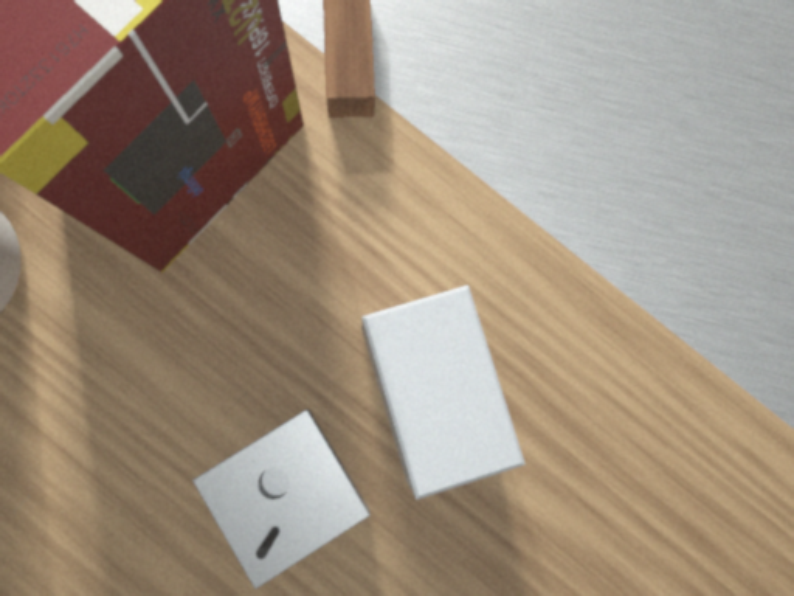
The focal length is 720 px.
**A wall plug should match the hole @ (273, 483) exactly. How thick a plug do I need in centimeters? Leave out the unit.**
1.4

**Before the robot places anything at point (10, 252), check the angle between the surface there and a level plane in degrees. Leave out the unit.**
90

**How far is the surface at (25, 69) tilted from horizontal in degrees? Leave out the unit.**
0

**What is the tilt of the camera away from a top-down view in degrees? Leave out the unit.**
8

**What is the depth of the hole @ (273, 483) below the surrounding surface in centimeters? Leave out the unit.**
1.5

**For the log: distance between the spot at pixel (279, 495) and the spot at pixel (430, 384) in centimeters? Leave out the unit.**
10.0

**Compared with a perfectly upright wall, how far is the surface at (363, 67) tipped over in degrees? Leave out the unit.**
89

